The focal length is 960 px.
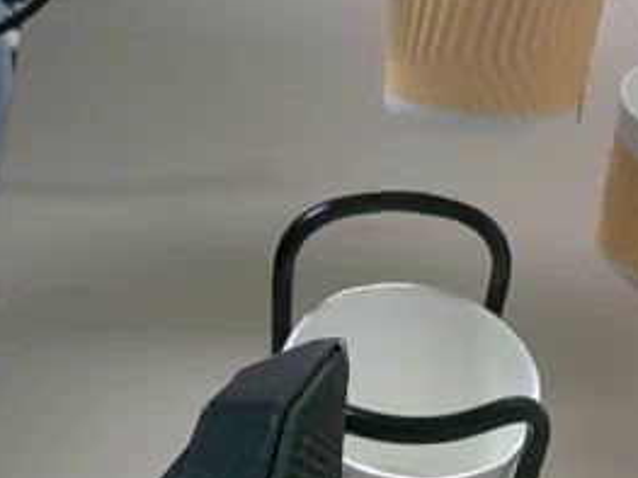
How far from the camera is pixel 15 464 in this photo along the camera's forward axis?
13.74 inches

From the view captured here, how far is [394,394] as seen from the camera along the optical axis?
0.262 metres

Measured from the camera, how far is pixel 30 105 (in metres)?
0.515

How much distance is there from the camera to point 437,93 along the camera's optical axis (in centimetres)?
25.7

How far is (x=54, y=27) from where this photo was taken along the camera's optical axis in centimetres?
58.8

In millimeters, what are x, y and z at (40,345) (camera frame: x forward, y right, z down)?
(390, -107, 42)

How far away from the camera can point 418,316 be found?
0.273m

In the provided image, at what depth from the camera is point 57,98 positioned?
52.2 centimetres

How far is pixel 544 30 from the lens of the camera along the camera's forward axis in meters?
0.243

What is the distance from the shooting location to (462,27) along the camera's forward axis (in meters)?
0.243
